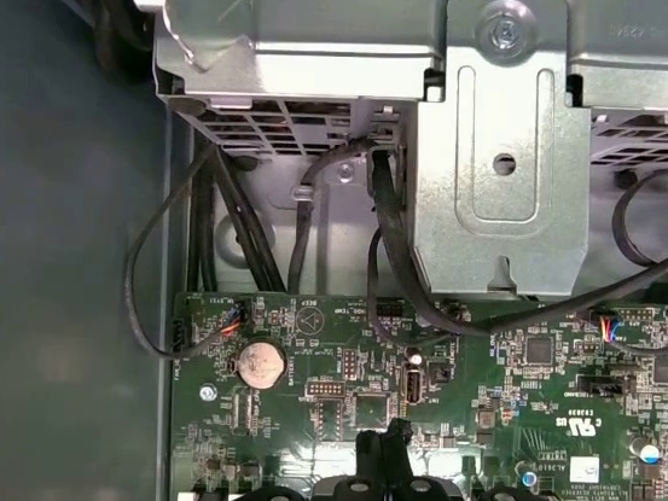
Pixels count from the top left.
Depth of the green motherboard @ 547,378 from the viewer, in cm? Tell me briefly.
It's roughly 21.1 cm from the lens.
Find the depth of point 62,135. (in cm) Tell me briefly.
Roughly 13.5 cm.
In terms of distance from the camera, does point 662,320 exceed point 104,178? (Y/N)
Y
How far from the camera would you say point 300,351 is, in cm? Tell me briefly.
About 21.4 cm from the camera.
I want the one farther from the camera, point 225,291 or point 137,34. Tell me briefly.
Point 225,291 is further away.
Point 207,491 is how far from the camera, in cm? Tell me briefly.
I'd estimate 20.8 cm.
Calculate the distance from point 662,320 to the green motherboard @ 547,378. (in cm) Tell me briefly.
I get 5.9 cm.
